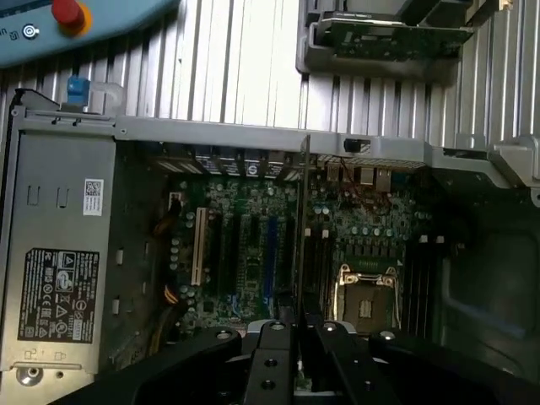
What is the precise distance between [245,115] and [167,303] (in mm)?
234

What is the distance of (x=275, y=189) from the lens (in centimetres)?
38.8

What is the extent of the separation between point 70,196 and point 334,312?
11.55 inches

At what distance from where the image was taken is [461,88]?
42.2 cm

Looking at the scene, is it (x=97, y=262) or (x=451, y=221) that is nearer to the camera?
(x=97, y=262)

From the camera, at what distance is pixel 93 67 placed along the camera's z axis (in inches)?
15.54

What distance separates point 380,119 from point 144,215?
0.300m

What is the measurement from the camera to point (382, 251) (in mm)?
388

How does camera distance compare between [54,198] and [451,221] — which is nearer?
[54,198]

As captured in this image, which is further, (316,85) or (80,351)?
(316,85)

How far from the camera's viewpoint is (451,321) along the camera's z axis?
1.223ft

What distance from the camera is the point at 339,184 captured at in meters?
0.390

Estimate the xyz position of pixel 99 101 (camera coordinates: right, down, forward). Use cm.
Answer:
(-13.6, -8.4, 26.5)

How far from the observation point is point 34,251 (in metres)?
0.228

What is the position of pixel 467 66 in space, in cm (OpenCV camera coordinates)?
(25.5, -18.1, 42.4)

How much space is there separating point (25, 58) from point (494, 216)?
0.519 meters

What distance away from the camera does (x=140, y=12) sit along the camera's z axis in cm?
36.6

